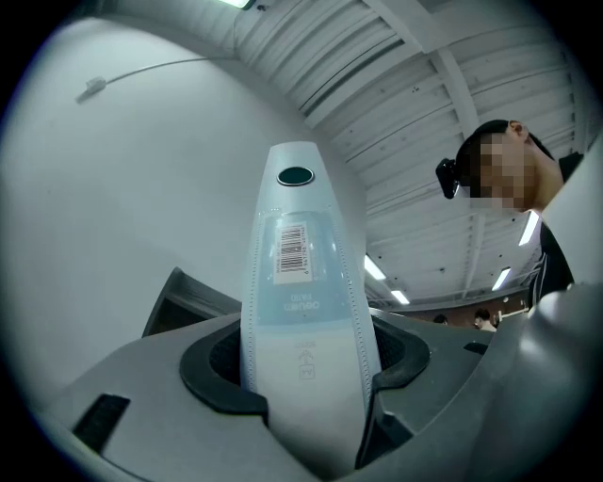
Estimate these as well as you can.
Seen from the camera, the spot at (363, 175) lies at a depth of 148.2 centimetres.
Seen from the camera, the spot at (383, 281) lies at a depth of 320.2 centimetres.
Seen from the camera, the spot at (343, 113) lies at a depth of 101.6 centimetres.
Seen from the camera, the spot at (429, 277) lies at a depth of 264.8 centimetres.
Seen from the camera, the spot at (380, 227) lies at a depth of 201.2 centimetres.
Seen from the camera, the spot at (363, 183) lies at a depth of 155.1 centimetres.
